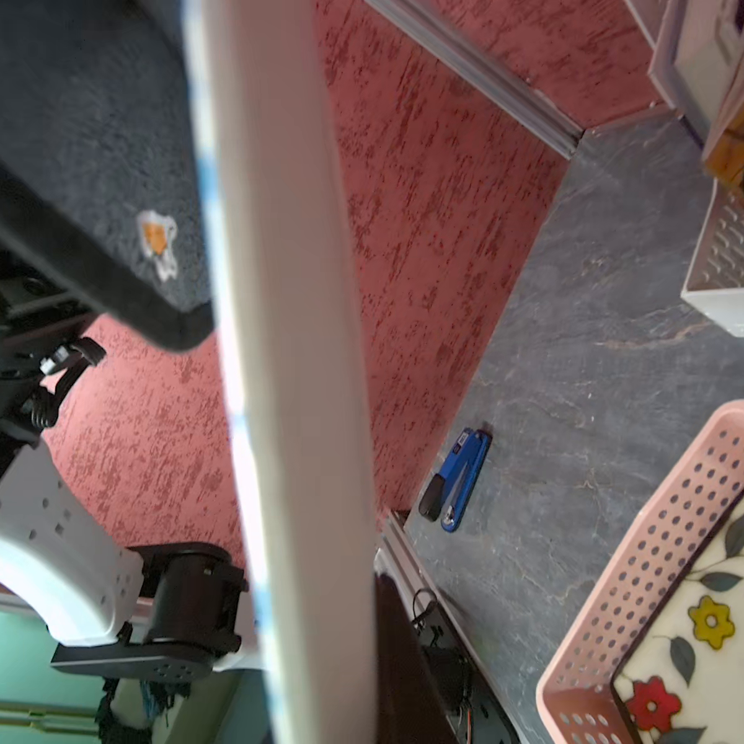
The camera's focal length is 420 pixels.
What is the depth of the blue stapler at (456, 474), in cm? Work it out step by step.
Actual size ≈ 14.5 cm
Edges: (436, 519), (477, 430)
Apparent size = √((477 - 436)² + (519 - 430)²) = 98 px
Distance from the camera = focal length · actual size / apparent size = 420 · 14.5 / 98 = 62.1 cm
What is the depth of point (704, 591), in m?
0.341
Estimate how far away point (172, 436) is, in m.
0.699
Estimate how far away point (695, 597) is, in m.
0.345
